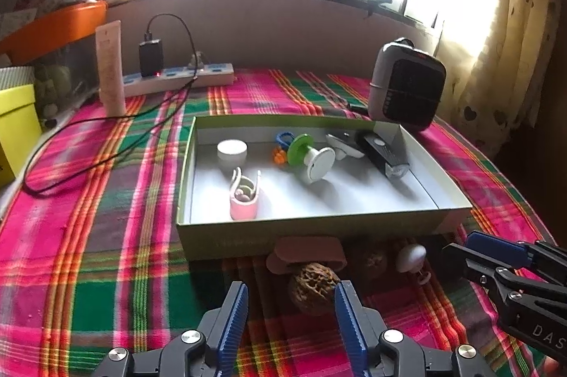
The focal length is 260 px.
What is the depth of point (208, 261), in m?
0.160
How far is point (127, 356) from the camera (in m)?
0.061
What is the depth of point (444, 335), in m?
0.143
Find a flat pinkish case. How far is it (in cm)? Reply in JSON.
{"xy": [308, 258], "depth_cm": 14.8}
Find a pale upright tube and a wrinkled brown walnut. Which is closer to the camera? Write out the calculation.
Pale upright tube: pixel (111, 68), depth ~ 22.9 cm
Wrinkled brown walnut: pixel (315, 285), depth ~ 13.5 cm
Compare the depths: 13.5 < 22.9
Answer: wrinkled brown walnut
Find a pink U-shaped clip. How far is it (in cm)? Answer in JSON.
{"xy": [244, 196], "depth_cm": 18.3}
